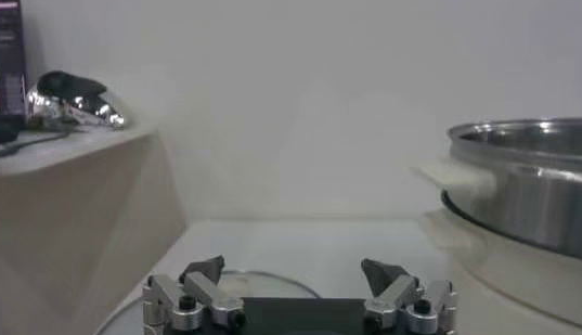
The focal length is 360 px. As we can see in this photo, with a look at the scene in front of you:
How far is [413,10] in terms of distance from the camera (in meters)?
0.652

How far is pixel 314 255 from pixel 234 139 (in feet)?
0.954

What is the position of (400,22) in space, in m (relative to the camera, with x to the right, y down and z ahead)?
(0.198, -0.263, 0.658)

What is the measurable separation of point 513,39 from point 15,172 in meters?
0.796

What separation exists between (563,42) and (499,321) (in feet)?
1.831

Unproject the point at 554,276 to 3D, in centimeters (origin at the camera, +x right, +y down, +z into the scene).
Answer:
(19.8, 8.2, 26.8)

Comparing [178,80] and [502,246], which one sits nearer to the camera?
[502,246]

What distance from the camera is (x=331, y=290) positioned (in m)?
0.502

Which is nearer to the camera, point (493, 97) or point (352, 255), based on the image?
point (352, 255)

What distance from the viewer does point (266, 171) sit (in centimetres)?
74.1

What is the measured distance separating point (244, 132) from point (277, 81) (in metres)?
0.122

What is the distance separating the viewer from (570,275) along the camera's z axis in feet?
0.849

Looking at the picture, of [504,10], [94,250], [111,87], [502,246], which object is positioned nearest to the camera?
[502,246]

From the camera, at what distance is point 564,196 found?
0.847 ft

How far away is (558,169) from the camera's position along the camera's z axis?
261mm

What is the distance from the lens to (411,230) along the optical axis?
668 mm

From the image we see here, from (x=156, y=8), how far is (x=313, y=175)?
0.449 metres

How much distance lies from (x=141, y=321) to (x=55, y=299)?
1.974 feet

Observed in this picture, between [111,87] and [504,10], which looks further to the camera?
[111,87]

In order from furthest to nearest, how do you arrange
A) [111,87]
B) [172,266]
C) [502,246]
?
[111,87] > [172,266] > [502,246]

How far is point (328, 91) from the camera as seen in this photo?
695mm

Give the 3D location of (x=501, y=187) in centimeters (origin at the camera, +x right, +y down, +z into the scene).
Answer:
(17.6, 1.6, 30.1)

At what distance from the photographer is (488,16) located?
25.29 inches
